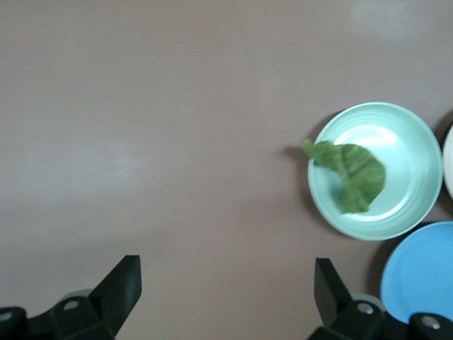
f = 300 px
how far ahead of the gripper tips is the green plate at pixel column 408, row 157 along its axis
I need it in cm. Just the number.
27.5
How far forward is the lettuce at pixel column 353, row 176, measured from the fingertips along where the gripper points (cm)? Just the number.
26.4
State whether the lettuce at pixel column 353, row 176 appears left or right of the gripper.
right
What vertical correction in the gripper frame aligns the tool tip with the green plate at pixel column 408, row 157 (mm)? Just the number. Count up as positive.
43
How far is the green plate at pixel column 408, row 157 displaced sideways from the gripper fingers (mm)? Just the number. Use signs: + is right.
248
